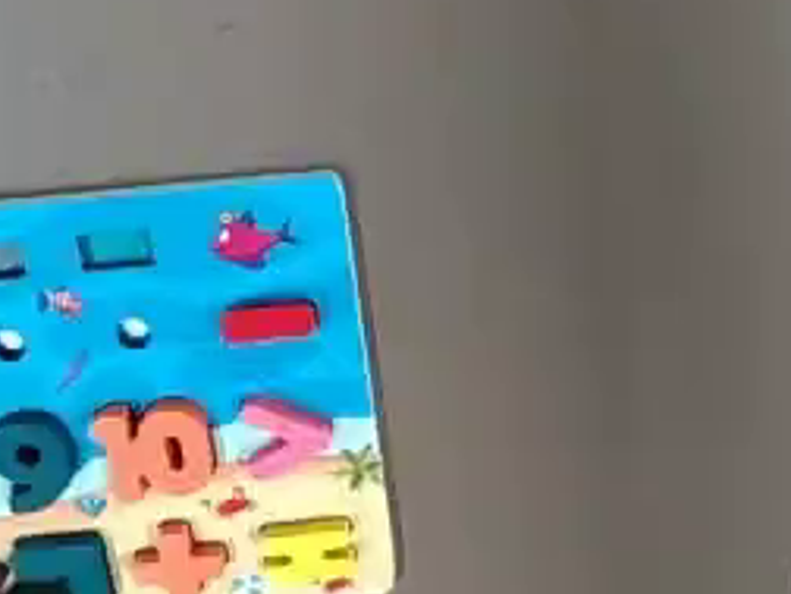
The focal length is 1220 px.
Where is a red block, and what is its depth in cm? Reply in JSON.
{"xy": [268, 319], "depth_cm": 43.0}
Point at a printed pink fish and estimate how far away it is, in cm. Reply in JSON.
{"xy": [246, 243], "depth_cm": 42.4}
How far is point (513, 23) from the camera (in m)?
0.407
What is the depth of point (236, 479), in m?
0.455
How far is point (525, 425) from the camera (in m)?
0.459
